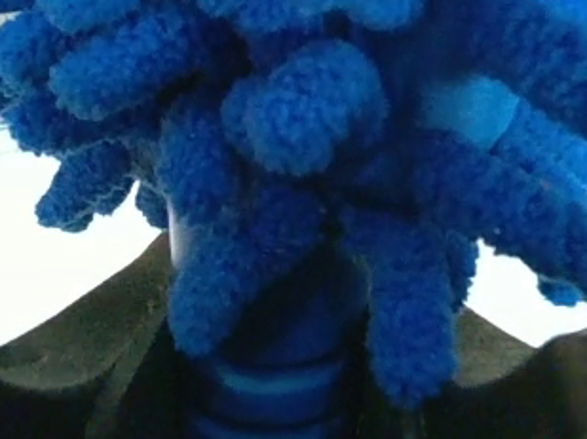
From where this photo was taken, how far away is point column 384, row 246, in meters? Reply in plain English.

Point column 384, row 246 has a depth from the camera of 0.074 m.

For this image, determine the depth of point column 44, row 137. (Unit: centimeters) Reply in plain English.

Measured from the camera, point column 44, row 137 is 8.1 cm away.

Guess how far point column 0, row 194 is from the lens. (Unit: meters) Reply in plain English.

Looking through the camera, point column 0, row 194 is about 0.332 m away.

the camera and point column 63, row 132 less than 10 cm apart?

yes

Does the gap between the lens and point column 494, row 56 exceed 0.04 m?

yes

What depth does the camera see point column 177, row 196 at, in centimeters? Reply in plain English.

The depth of point column 177, row 196 is 7.3 cm.

